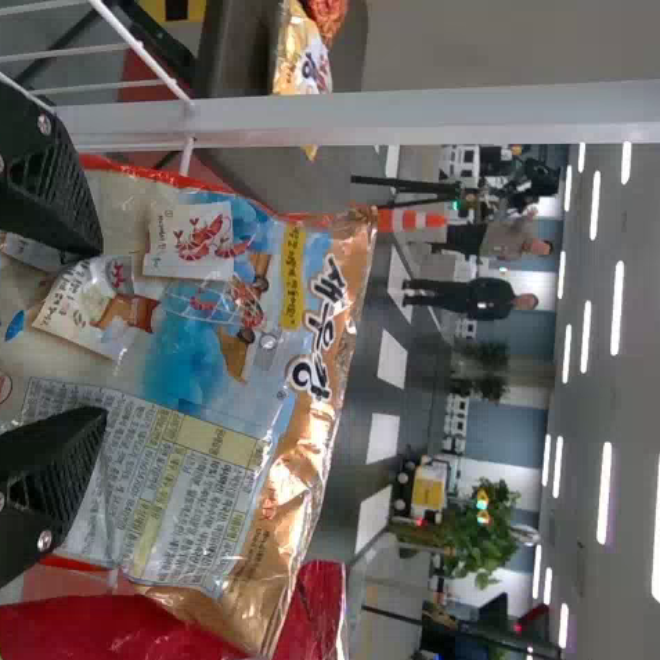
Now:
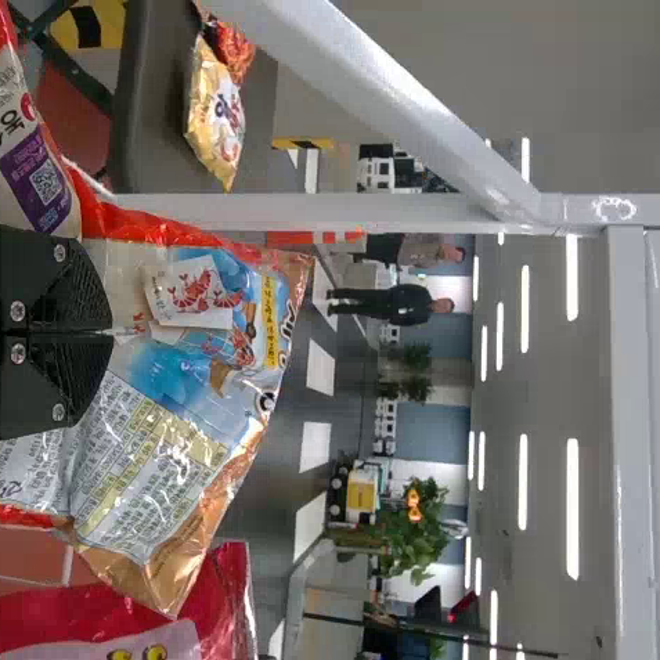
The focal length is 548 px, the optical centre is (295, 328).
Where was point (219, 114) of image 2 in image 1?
[306, 74]
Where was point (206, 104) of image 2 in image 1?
[293, 63]
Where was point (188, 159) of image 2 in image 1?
hidden
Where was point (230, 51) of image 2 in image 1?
[320, 10]
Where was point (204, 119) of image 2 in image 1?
[290, 80]
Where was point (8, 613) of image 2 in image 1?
[37, 620]
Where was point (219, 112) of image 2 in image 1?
[306, 73]
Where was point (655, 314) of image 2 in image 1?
out of view
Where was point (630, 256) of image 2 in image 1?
out of view
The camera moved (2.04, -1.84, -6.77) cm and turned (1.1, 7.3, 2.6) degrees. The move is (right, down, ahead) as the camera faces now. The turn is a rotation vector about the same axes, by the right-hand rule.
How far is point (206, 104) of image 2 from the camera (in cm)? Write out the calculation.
Same point in image 1: (293, 63)
Lens distortion: small
With the camera's turn undone = (293, 63) rotated by (-1.1, -7.3, -2.6) degrees = (211, 75)
Disparity in y = 75 - 104 = -29 px
Pixels from centre = 75 - 328 = -253 px
Depth = (focal length · move down - pixels from centre · move ahead) / disparity = (548 · (-1.84) - (-253) · (-6.77)) / (-29) = (-1008.32 - 1712.81) / (-29) = -2721.13 / (-29) = 93.8 cm
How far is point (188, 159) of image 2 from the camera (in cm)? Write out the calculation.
Same point in image 1: hidden, so can't triangulate
Depth ≈ 98.1 cm
